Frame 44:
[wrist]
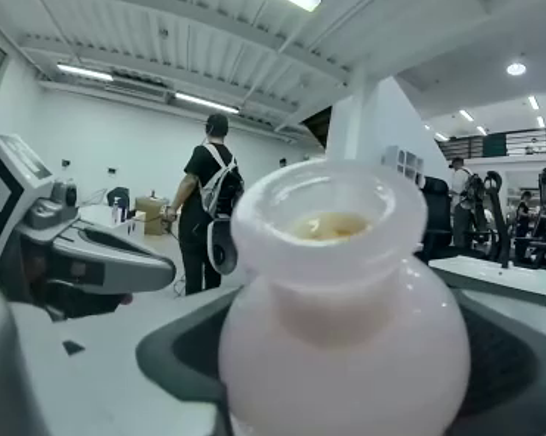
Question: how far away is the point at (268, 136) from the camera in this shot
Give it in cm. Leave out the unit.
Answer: 529

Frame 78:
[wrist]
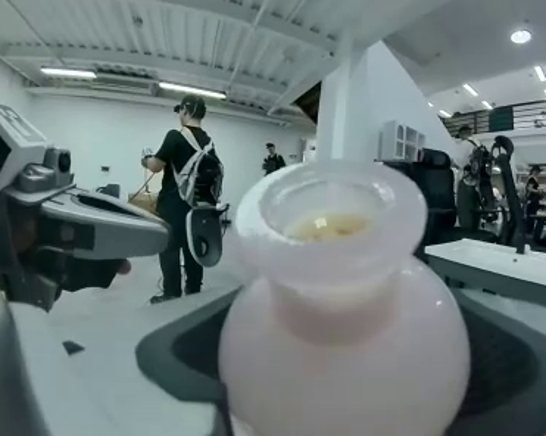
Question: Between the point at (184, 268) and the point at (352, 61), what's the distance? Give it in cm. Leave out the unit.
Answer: 252

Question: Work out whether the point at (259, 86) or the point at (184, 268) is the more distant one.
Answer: point at (259, 86)

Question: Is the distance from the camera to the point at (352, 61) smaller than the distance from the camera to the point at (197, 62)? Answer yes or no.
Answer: yes

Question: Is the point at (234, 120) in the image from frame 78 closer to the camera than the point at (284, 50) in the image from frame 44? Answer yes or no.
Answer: no

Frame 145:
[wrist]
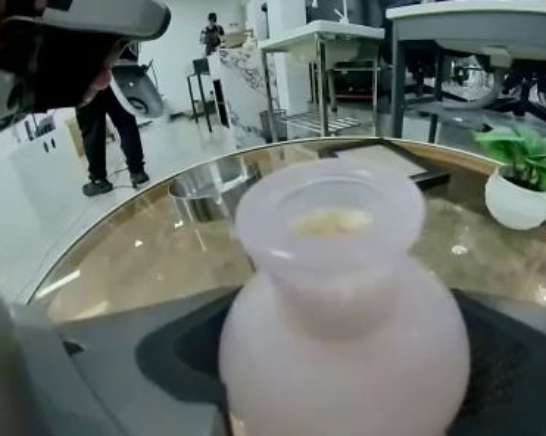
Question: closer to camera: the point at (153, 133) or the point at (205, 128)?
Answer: point at (205, 128)

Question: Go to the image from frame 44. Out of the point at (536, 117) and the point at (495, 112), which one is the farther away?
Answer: point at (495, 112)

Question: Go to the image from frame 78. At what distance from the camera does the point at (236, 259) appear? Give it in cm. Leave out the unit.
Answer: 309

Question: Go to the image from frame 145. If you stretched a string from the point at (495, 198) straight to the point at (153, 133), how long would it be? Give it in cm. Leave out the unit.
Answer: 422

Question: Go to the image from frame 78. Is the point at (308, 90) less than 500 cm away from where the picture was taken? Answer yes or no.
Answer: yes

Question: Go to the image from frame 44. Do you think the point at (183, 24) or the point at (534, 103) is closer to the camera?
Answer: point at (183, 24)

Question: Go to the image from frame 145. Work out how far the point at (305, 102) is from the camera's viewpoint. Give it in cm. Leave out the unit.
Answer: 173

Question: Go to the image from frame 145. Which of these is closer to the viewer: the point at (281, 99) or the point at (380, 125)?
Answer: point at (380, 125)

